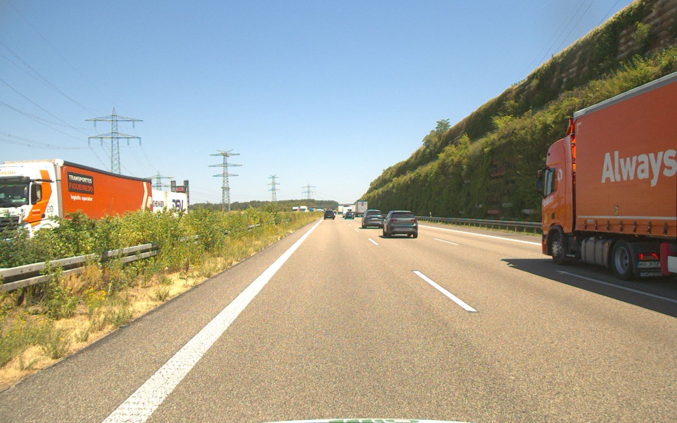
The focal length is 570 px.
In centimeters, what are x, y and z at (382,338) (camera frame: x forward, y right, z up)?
(690, 47, -150)

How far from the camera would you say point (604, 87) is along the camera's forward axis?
122 ft

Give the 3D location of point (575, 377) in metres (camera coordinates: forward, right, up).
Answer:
(5.20, 2.12, -1.48)

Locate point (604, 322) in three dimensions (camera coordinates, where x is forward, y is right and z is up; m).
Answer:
(7.88, 3.61, -1.50)

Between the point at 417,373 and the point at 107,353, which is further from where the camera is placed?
the point at 107,353

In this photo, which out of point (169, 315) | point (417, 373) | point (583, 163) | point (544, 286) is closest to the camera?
point (417, 373)

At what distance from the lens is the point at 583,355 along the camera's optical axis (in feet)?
20.0

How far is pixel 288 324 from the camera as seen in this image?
7667 millimetres

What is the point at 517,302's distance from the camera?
958 cm

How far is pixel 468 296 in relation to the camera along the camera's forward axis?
10228mm

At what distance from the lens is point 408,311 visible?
344 inches

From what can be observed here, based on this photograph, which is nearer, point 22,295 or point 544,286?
point 22,295

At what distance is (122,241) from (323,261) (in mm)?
7210

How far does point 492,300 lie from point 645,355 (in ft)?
12.5

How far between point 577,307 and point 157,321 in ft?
21.1

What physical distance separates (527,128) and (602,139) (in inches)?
1465

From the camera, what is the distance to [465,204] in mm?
67766

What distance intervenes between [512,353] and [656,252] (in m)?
7.31

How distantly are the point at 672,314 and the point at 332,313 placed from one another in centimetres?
507

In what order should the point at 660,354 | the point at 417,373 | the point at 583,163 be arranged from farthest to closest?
the point at 583,163, the point at 660,354, the point at 417,373

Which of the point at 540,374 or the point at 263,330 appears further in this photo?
the point at 263,330

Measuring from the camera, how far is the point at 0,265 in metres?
8.30

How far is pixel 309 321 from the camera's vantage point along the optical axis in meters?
7.89
